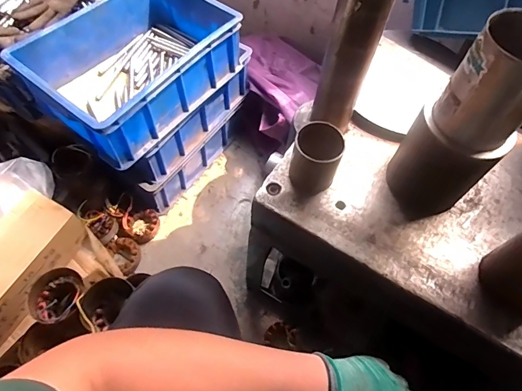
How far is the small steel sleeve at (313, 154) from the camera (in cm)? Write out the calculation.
Opposite edges: (329, 123), (299, 195)
Real span ≈ 11.3 cm
Apparent span = √((329 - 299)² + (195 - 123)²) = 78 px
Focal length ≈ 380 px
Distance from the camera = focal length · real span / apparent span = 380 · 11.3 / 78 = 55.1 cm
